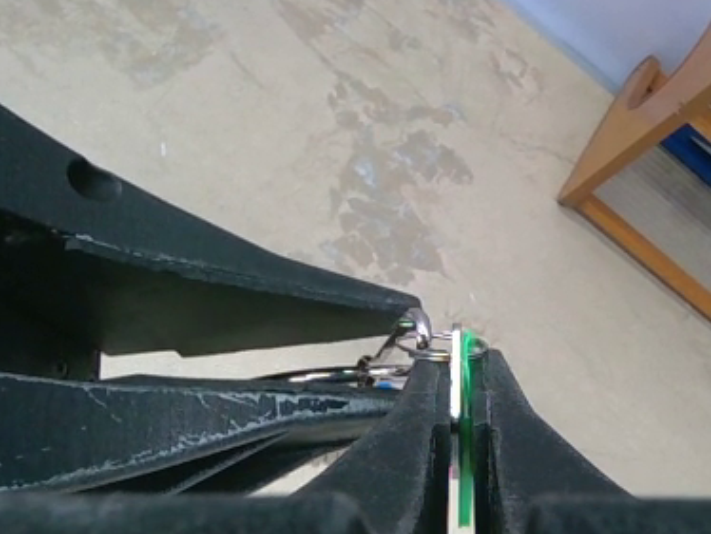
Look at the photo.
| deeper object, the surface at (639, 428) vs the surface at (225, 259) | The surface at (639, 428). |
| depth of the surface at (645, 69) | 25.6 in. |
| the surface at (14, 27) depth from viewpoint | 20.5 in. |
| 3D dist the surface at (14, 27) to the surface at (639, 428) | 20.4 in. |
